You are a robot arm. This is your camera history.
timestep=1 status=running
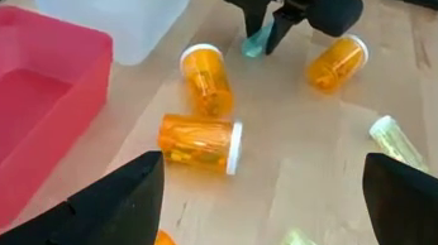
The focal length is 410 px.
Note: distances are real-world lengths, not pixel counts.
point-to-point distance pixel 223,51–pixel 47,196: 272 mm
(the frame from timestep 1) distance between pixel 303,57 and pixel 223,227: 275 mm
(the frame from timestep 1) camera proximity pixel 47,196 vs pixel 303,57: pixel 47,196
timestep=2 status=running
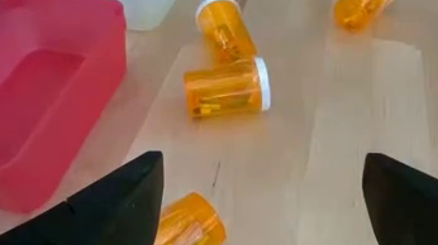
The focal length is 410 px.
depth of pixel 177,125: 354 mm
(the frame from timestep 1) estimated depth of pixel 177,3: 518 mm
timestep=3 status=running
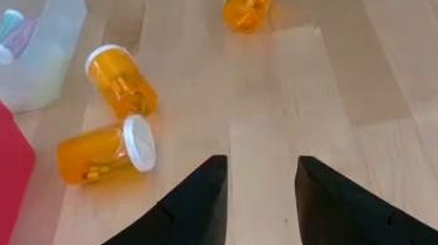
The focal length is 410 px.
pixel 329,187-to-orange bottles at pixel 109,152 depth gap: 236 mm
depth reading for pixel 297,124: 336 mm
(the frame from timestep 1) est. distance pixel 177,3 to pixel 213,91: 170 mm
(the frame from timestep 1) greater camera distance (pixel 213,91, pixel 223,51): pixel 223,51
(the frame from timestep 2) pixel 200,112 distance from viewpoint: 345 mm
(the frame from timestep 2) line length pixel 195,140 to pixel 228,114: 37 mm
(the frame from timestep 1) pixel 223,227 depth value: 328 mm
